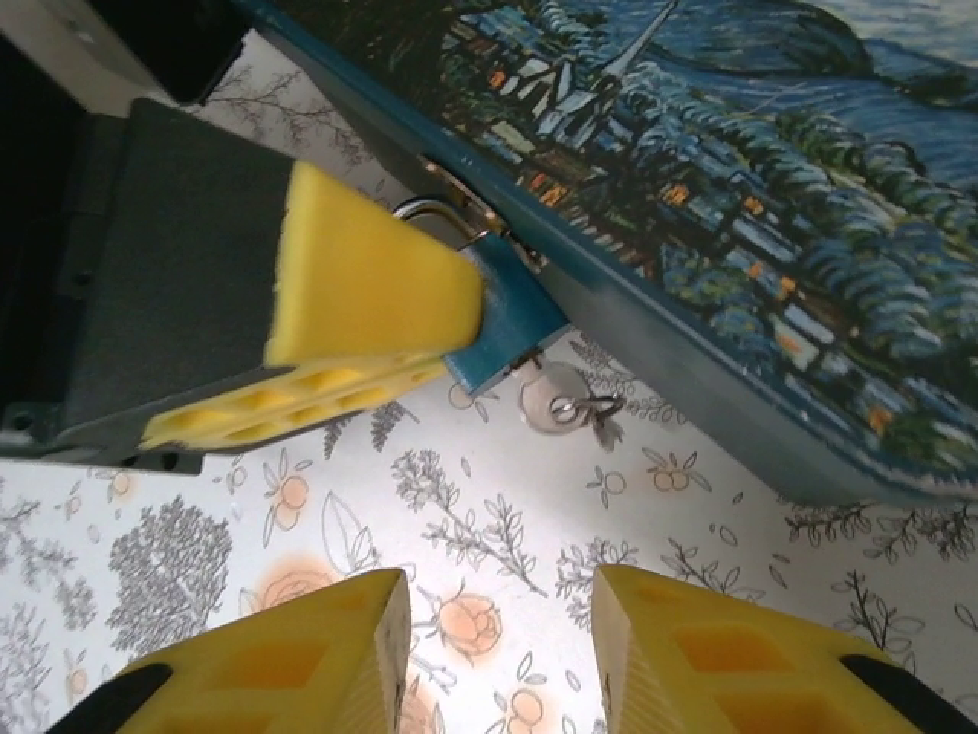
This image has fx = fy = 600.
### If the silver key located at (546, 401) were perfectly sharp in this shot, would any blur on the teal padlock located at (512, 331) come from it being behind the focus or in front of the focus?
in front of the focus

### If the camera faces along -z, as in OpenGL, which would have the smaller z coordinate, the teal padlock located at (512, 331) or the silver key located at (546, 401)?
the silver key

